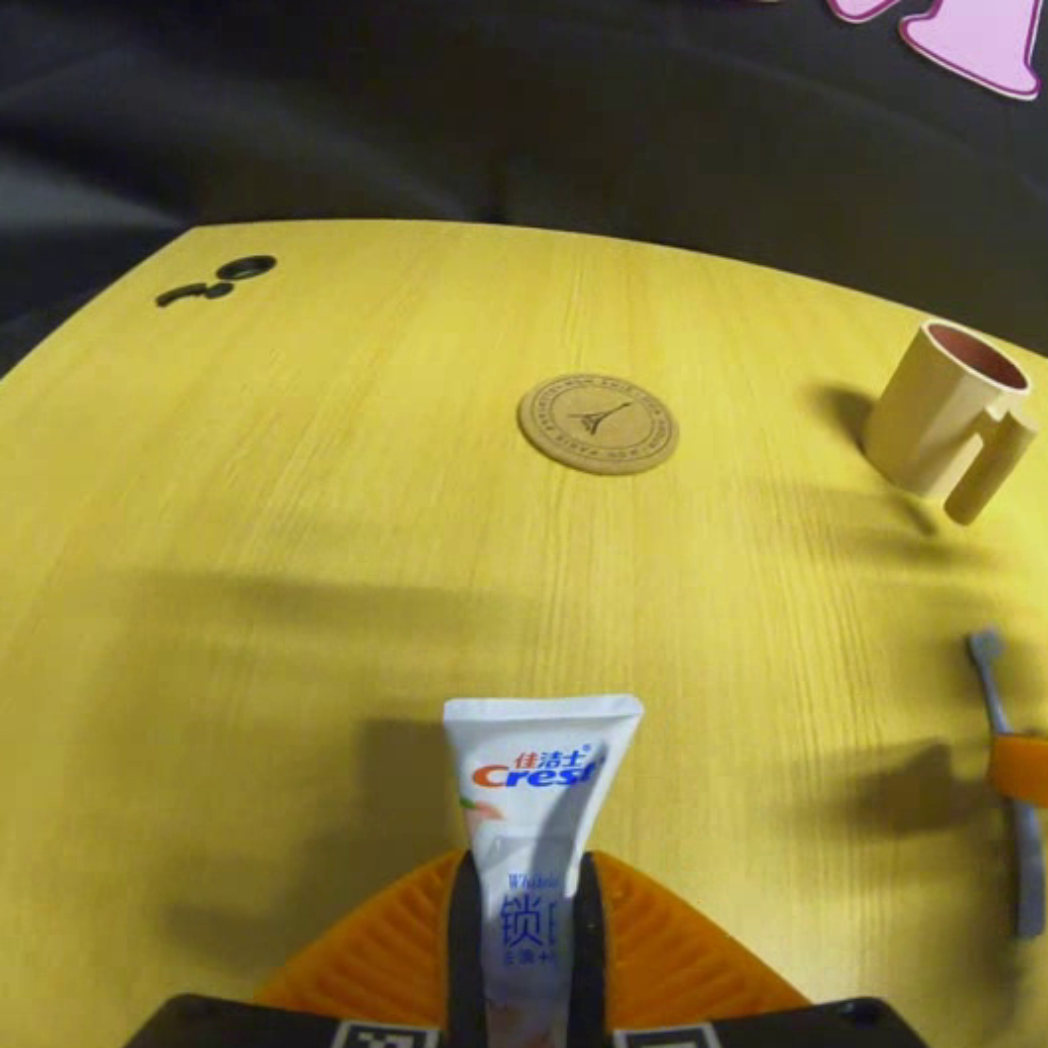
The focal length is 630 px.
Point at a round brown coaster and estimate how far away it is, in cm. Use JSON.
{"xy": [597, 422], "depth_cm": 33.2}
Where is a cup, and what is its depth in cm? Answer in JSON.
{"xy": [947, 409], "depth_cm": 27.5}
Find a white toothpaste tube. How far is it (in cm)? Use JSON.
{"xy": [531, 809], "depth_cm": 13.2}
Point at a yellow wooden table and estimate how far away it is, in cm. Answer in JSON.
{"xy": [163, 613], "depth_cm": 22.6}
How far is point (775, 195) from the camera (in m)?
0.428
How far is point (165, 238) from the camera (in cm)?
47.5
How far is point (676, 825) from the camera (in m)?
0.202
